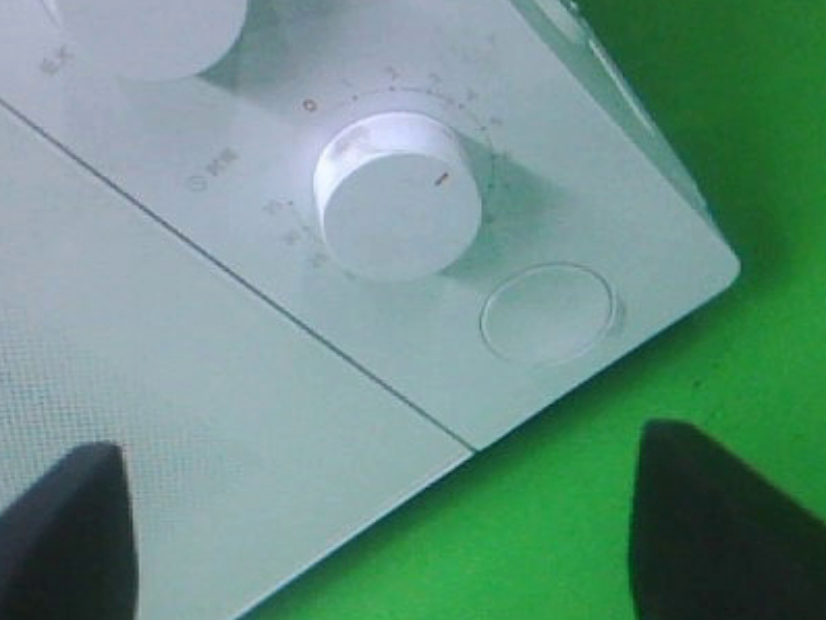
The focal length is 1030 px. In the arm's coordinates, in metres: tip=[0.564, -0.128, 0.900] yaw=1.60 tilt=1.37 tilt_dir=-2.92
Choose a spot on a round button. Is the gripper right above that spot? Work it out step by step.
Round button: at (544, 312)
Where the gripper would land: below the image
Offset right in the image ≈ -0.016 m
Offset up in the image ≈ 0.129 m
Image right, in the arm's axes = (cos(yaw), sin(yaw)) = (cos(1.60), sin(1.60)) = (-0.029, 1.000)
Image up, in the arm's axes = (-sin(yaw), cos(yaw)) = (-1.000, -0.029)
Move = offset right * image right + offset up * image up = -0.016 * (-0.029, 1.000) + 0.129 * (-1.000, -0.029) = (-0.129, -0.020) m
Target = tip + move = (0.564, -0.128) + (-0.129, -0.020) = (0.435, -0.148) m
Length of the move = sqrt((-0.129)^2 + (-0.020)^2) = 0.131 m
Lined up (within 0.02 m)? 0.131 >= 0.02, so no
